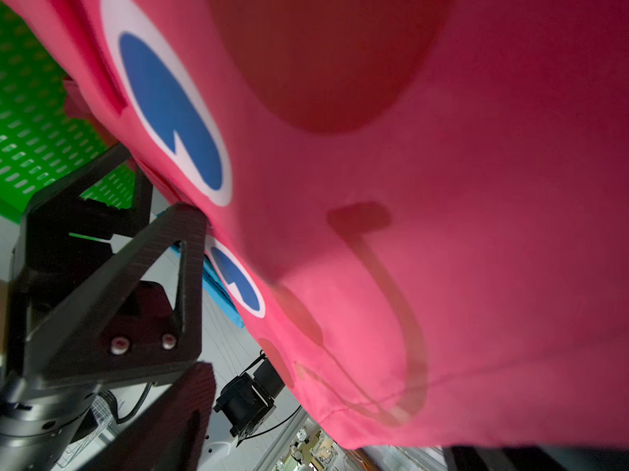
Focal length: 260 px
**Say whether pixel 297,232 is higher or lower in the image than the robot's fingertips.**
higher

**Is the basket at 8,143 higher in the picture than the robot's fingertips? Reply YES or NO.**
YES

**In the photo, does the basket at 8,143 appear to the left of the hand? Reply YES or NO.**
YES

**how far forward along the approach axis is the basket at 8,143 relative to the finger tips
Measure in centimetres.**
14.3 centimetres

